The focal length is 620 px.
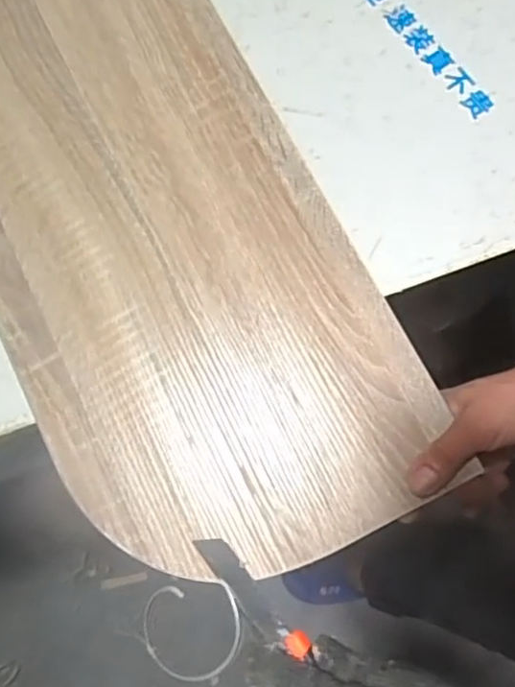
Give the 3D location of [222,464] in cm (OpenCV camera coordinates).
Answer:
(-2.2, 7.7, 38.6)

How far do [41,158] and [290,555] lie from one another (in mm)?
320

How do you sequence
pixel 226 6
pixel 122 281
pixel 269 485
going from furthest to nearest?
pixel 226 6
pixel 122 281
pixel 269 485

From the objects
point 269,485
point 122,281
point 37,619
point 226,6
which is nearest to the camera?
point 269,485

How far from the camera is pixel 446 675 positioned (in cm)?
109.0

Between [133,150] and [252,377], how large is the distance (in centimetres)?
18.4

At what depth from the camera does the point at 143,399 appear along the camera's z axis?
1.313 ft

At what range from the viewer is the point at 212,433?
0.391 m

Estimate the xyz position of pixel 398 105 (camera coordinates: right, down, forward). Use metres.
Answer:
(0.103, -0.172, 0.450)

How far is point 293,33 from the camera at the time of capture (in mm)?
471

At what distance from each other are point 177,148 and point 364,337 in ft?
0.614

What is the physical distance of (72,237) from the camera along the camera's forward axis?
16.95 inches

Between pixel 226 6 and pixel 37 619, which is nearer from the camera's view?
pixel 226 6

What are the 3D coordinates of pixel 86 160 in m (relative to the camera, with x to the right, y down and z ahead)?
(-0.119, -0.128, 0.444)

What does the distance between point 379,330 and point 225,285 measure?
106mm

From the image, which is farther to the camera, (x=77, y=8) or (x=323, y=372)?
(x=77, y=8)

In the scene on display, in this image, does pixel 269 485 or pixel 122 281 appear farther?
pixel 122 281

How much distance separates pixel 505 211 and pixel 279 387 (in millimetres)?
199

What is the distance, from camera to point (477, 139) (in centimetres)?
44.0

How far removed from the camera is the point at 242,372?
1.306 ft

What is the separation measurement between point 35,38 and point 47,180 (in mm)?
115

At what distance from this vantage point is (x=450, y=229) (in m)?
0.425

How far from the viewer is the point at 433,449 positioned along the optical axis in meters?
0.363
